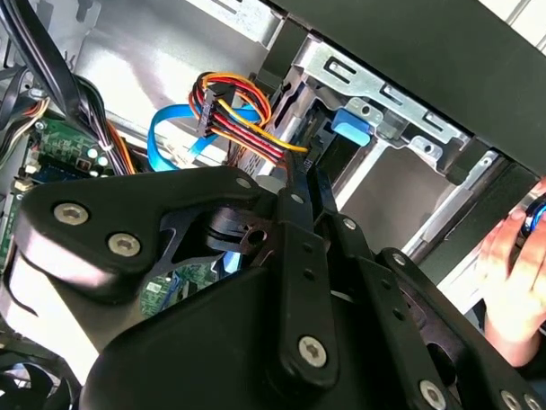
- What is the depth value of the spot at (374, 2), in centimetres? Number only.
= 11.4
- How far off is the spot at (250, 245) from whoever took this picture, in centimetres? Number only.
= 11.9
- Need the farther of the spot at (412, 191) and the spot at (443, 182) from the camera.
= spot at (412, 191)
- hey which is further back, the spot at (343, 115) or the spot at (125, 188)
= spot at (343, 115)
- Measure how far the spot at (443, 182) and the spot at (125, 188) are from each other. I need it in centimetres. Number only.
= 16.4
